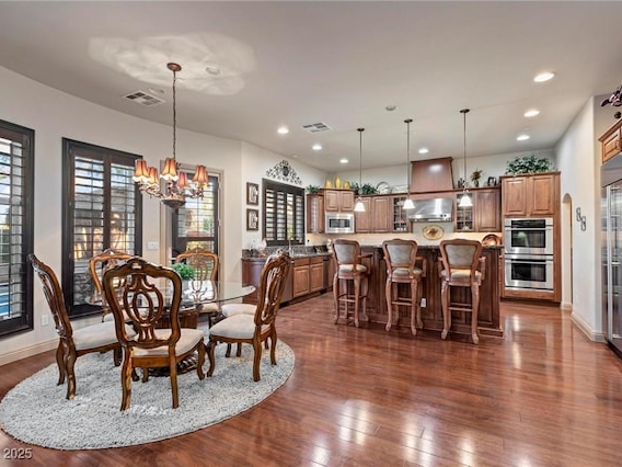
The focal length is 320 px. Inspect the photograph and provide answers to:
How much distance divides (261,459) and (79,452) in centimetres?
108

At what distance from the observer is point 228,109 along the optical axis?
13.9ft

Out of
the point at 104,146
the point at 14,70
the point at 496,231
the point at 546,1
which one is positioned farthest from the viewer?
the point at 496,231

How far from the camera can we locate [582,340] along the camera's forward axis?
372 cm

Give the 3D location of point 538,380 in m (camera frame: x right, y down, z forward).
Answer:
(1.97, 1.28, 2.70)

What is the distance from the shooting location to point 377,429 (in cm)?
207

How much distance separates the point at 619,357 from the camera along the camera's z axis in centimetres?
314

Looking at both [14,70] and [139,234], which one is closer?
[14,70]

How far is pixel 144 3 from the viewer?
2.35m

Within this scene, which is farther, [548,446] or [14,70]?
[14,70]

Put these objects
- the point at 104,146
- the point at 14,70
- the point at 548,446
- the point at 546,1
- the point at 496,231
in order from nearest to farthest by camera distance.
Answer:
the point at 548,446, the point at 546,1, the point at 14,70, the point at 104,146, the point at 496,231

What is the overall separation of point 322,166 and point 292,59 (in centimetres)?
487

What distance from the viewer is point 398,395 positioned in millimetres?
2502

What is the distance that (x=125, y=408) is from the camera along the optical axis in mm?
2310

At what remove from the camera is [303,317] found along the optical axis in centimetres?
501

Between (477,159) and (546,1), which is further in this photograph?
(477,159)

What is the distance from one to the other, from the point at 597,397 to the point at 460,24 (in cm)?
311

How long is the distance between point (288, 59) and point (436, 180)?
4.92m

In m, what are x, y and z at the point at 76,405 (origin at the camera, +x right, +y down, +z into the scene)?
(-1.73, 1.26, 2.40)

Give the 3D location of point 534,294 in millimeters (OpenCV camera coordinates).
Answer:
(4081, 1105, 5656)

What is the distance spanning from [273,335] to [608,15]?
12.4 feet

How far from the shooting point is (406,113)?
4381 millimetres

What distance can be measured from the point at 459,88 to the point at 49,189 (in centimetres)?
481
